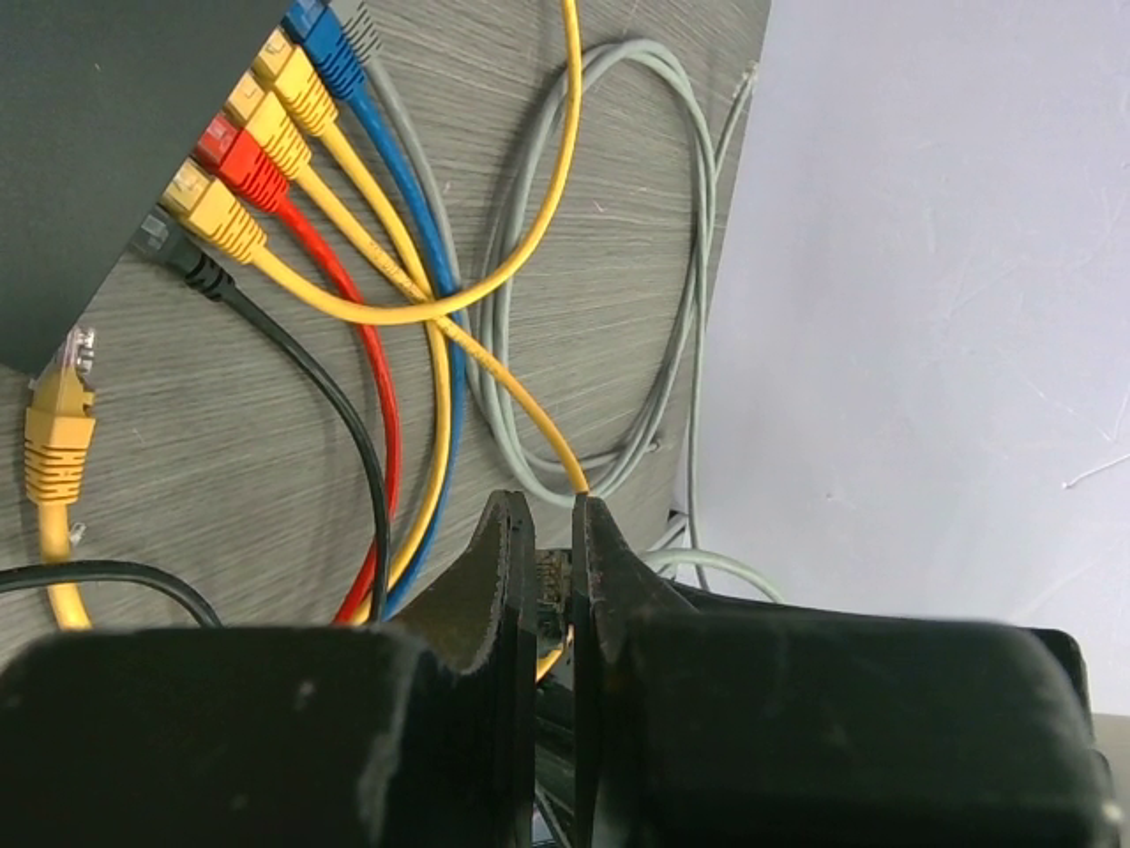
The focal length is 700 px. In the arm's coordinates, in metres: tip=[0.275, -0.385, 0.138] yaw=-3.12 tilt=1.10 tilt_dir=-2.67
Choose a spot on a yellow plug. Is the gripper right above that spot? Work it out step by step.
Yellow plug: at (285, 69)
Spot straight below the gripper: (193, 397)
Gap right in the image ≈ 0.035 m
Gap up in the image ≈ 0.085 m
Image right, in the arm's axes = (cos(yaw), sin(yaw)) = (cos(-3.12), sin(-3.12)) = (-1.000, -0.022)
Image up, in the arm's axes = (-sin(yaw), cos(yaw)) = (0.022, -1.000)
Move = gap right · image right + gap up · image up = 0.035 · (-1.000, -0.022) + 0.085 · (0.022, -1.000) = (-0.033, -0.086) m
New position = tip + move = (0.275, -0.385) + (-0.033, -0.086) = (0.242, -0.471) m
Distance to move = √((-0.033)² + (-0.086)²) = 0.092 m
Lined up (within 0.02 m)? 0.092 ≥ 0.02, so no
